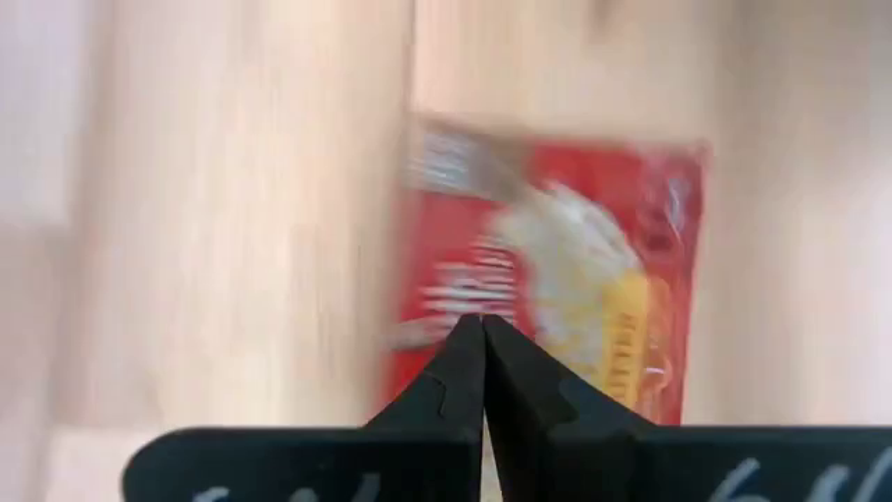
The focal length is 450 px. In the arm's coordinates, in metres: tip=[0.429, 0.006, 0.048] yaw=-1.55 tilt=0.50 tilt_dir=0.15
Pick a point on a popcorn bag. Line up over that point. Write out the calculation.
Popcorn bag: pixel (552, 227)
Spot straight below the gripper: (482, 325)
Gap right in the image ≈ 0.025 m
Gap up in the image ≈ 0.034 m
Image right, in the arm's axes = (cos(yaw), sin(yaw)) = (cos(-1.55), sin(-1.55)) = (0.021, -1.000)
Image up, in the arm's axes = (-sin(yaw), cos(yaw)) = (1.000, 0.021)
Move = gap right × image right + gap up × image up = 0.025 × (0.021, -1.000) + 0.034 × (1.000, 0.021) = (0.035, -0.024) m
New position = tip + move = (0.429, 0.006) + (0.035, -0.024) = (0.464, -0.018) m
Distance to move = √(0.035² + (-0.024)²) = 0.042 m
Lined up to begin with (within 0.02 m)? 0.042 ≥ 0.02, so no
